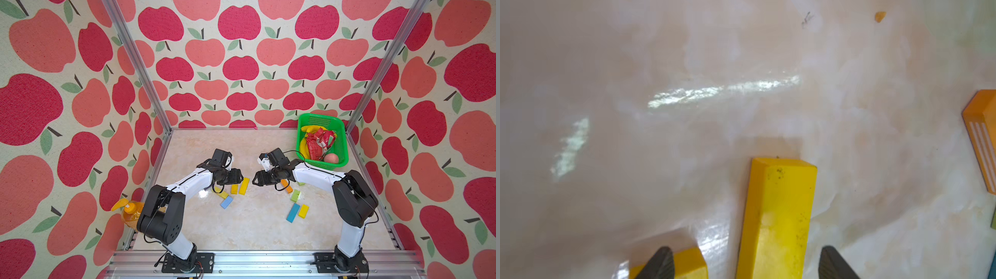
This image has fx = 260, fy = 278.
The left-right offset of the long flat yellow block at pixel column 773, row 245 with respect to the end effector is 1 centimetre to the right.
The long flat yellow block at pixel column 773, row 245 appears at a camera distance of 12 centimetres.
